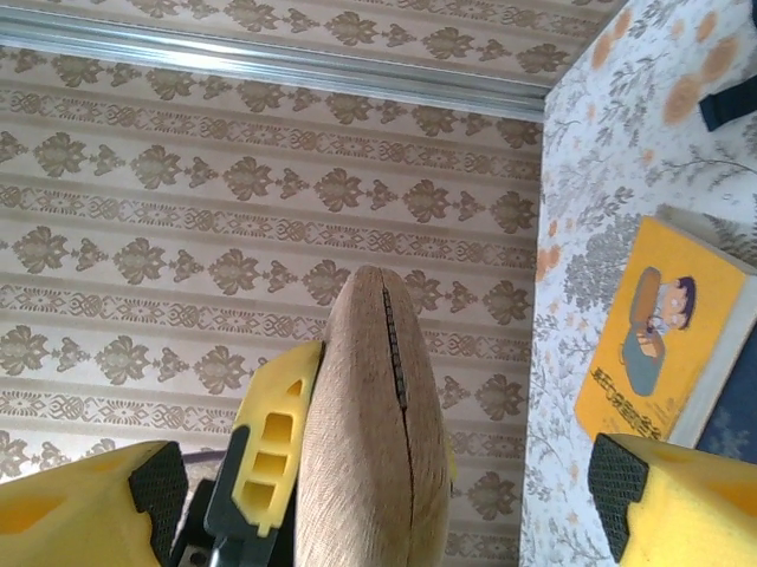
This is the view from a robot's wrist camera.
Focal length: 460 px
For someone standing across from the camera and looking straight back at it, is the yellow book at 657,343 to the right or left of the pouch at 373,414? left
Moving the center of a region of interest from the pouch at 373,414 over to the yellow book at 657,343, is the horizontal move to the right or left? right
